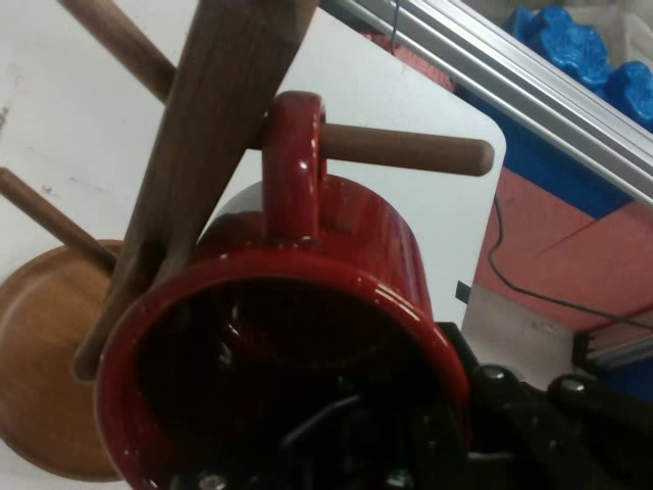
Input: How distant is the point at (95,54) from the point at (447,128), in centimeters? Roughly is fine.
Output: 33 cm
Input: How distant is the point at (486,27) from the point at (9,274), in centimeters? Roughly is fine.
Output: 67 cm
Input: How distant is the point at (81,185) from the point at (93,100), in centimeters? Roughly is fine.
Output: 7 cm
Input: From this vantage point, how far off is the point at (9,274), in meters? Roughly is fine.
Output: 0.38 m
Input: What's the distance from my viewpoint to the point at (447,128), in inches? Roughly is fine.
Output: 24 in
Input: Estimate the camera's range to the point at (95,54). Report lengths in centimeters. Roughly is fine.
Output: 47 cm
